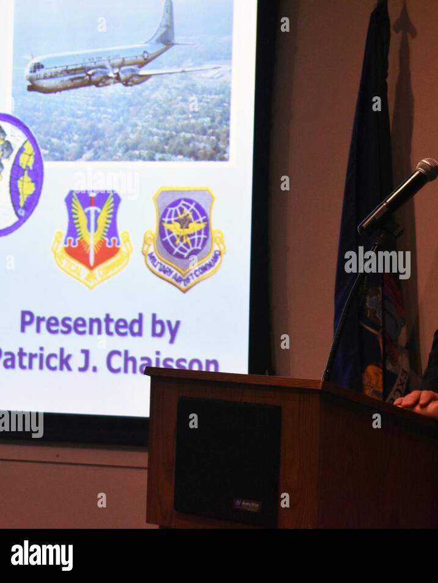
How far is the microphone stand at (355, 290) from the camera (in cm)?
440.6
